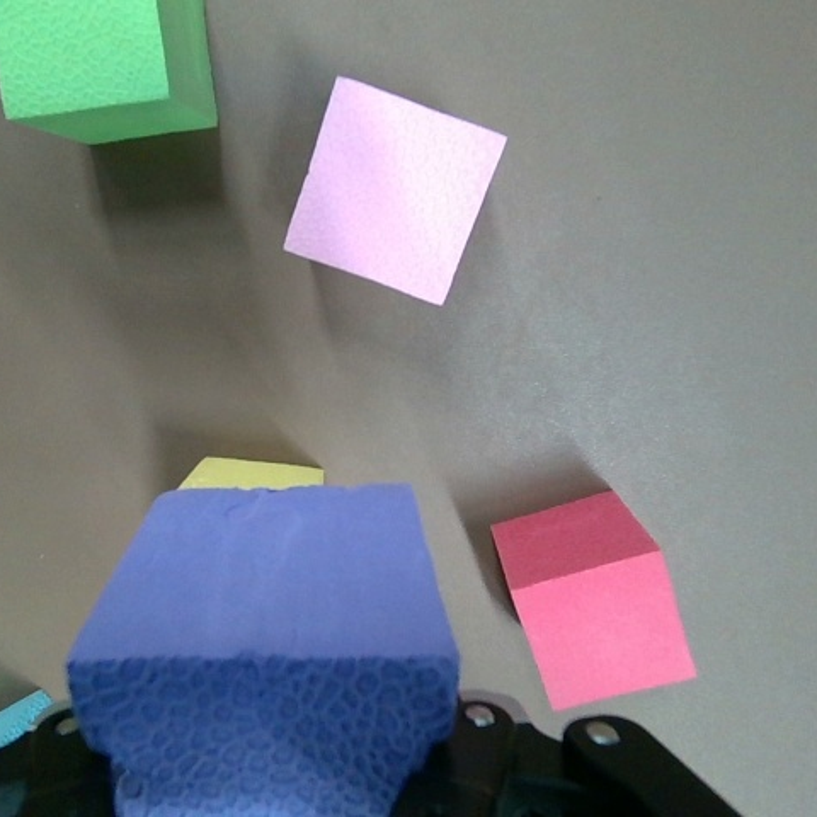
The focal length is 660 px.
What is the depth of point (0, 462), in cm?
32.8
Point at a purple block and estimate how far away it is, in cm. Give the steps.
Location: (264, 659)
Opposite edges: (72, 651), (457, 651)
Size in the image = 457 - 72 = 385 px
Real size ~ 5.9 cm
Depth = focal length * real size / size in the image = 660 * 5.9 / 385 = 10.1 cm
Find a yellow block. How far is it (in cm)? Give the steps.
Location: (218, 472)
Opposite edges: (191, 472), (322, 474)
Size in the image = sqrt((322 - 191)**2 + (474 - 472)**2) = 131 px
Real size ~ 6.0 cm
Depth = focal length * real size / size in the image = 660 * 6.0 / 131 = 30.2 cm
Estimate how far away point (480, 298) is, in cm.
28.8
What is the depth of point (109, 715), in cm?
10.2
